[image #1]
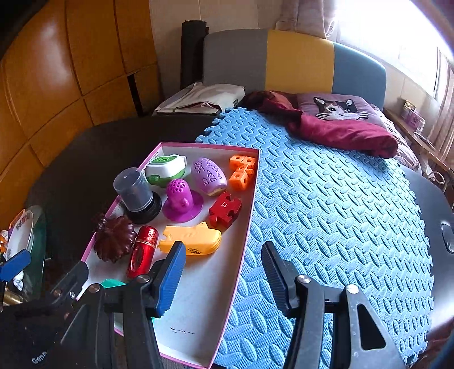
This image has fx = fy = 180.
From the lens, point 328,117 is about 56.4cm away.
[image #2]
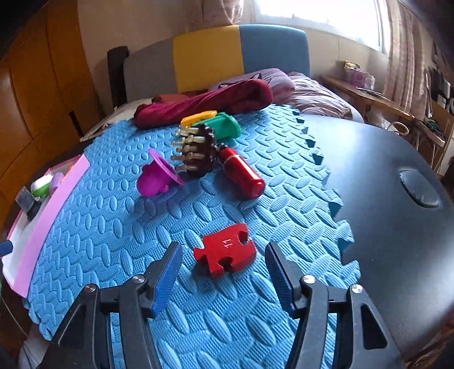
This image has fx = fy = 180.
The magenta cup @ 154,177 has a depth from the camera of 17.6cm.
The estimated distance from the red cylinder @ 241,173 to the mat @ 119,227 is 14.6cm.
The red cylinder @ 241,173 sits 17.2cm from the camera.
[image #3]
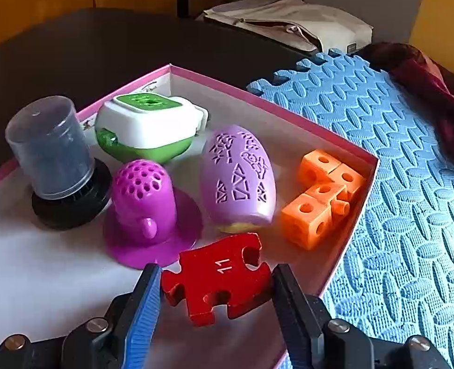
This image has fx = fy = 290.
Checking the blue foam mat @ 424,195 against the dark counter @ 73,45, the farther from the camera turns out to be the dark counter.
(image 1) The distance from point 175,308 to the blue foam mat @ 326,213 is 23.4cm.
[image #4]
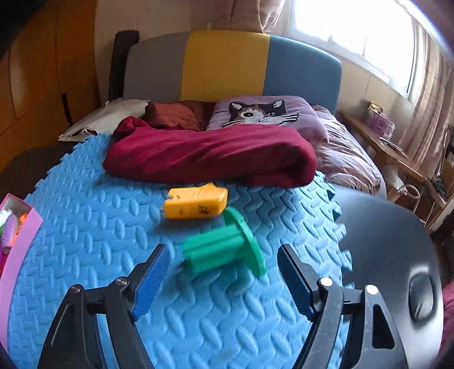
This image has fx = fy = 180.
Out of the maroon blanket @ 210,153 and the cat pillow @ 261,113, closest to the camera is the maroon blanket.
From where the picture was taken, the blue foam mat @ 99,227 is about 17.1cm away.
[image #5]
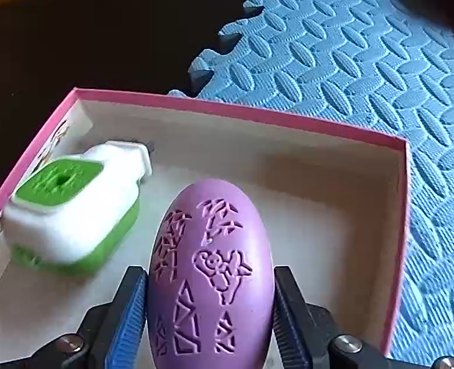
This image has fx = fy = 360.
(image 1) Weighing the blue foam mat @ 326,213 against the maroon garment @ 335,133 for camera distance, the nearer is the blue foam mat.
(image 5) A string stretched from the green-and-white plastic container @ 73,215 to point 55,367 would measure 6.7cm.
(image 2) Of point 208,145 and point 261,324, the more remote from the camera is point 208,145.
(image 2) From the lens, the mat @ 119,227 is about 16.9cm away.
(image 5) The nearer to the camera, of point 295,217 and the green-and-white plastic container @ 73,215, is the green-and-white plastic container @ 73,215.
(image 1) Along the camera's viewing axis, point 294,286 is 6.8cm out.
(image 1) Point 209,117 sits 46.1cm from the camera.
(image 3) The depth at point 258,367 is 11.0cm.
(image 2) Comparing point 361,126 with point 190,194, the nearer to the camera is point 190,194.
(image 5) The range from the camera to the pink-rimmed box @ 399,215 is 12.9cm.
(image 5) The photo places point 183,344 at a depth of 9.3cm.
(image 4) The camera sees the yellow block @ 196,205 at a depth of 18.0cm.
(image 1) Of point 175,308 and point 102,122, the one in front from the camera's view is point 175,308.
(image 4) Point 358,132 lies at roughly 67.1cm from the camera.
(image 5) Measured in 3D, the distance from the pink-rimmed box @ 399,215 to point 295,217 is 4.9cm.
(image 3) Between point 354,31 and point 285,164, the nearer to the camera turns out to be point 285,164.
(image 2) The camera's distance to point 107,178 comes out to 23.9cm.
